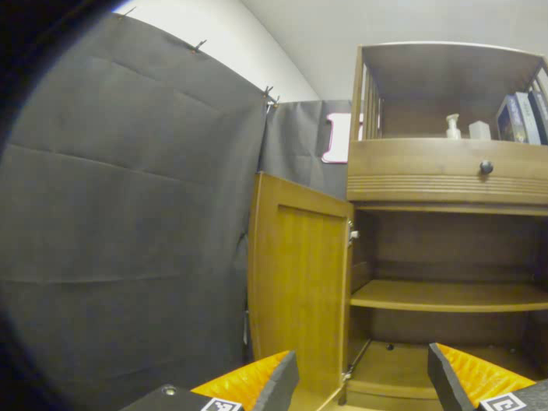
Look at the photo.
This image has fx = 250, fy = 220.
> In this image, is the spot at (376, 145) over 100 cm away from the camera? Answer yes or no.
No
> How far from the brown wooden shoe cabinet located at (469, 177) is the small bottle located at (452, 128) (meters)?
0.38
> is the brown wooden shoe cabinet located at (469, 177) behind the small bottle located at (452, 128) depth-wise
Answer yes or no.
No
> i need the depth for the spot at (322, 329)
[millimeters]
426
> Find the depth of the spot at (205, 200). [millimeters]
1142
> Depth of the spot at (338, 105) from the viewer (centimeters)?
135
